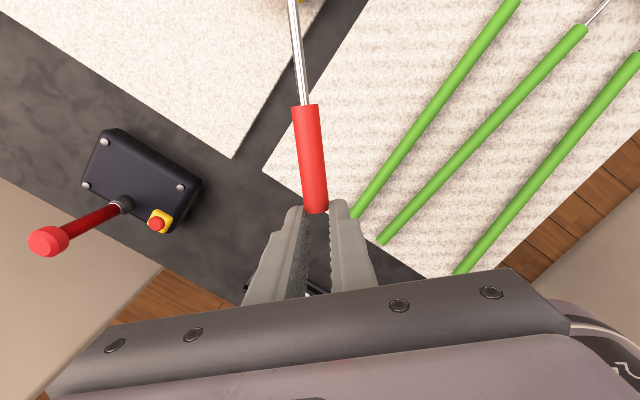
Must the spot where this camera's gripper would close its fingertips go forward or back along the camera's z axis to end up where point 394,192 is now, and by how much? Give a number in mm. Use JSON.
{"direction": "forward", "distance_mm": 193}

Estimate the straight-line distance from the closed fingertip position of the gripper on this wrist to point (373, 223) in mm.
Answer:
223

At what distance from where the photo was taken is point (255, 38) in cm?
32.3

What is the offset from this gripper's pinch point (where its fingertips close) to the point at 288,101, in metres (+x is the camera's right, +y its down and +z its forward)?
(-0.040, -0.136, 0.166)

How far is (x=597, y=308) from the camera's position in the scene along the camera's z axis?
1002 mm

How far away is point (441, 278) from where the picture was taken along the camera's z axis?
0.071m

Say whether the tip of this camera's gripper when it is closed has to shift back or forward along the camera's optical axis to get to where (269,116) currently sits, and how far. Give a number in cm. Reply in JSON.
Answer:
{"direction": "forward", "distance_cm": 17.2}

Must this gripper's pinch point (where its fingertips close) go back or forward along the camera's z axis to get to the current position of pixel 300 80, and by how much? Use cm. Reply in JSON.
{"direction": "back", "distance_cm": 3.2}

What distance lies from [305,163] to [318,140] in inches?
0.60

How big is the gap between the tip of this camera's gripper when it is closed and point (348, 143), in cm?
19.7

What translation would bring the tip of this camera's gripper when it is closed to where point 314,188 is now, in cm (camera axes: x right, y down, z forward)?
(-0.3, -2.0, -1.9)

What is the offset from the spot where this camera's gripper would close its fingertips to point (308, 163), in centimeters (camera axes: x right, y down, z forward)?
(-0.7, -3.4, -2.3)

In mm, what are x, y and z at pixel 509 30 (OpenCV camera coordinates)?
(213, -191, 315)

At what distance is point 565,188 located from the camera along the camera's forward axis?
0.372 m

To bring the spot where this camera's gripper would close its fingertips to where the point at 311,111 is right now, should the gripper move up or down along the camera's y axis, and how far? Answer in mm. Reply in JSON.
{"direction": "up", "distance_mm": 62}

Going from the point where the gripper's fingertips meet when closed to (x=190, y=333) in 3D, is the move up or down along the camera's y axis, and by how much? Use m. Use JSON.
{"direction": "down", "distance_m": 0.020}

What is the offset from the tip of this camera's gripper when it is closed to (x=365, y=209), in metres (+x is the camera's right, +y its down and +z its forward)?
(0.063, 0.000, 0.202)

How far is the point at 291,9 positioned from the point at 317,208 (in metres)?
0.107

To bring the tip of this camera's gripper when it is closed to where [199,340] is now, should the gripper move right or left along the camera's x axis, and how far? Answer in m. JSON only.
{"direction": "left", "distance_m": 0.029}
